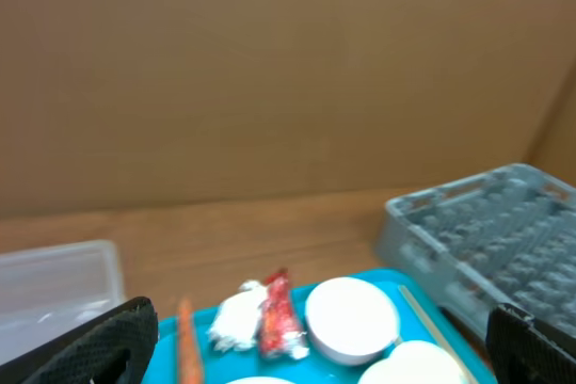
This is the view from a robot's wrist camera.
Query: Which side should I shove the orange carrot stick at (188, 348) from, left or right, so it slides out of the frame across the more distant side edge?
Result: Left
Query: To carry the orange carrot stick at (188, 348) over to the red shiny snack wrapper at (283, 341), should the arm head toward the right side of the frame?
Result: Yes
